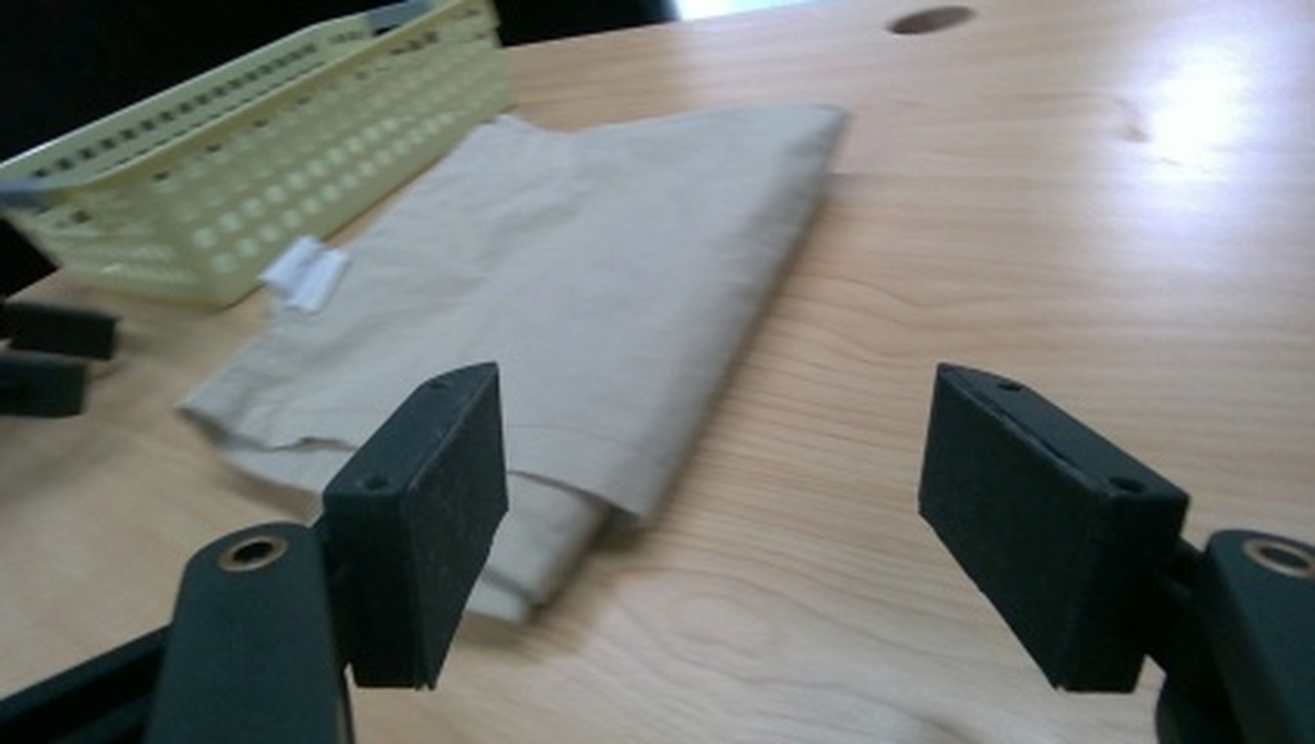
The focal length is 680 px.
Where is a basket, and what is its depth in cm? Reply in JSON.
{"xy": [162, 199], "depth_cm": 32.2}
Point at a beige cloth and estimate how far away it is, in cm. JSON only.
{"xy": [572, 258], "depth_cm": 25.1}
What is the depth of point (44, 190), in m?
0.330
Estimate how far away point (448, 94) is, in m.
0.459
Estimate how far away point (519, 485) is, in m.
0.173
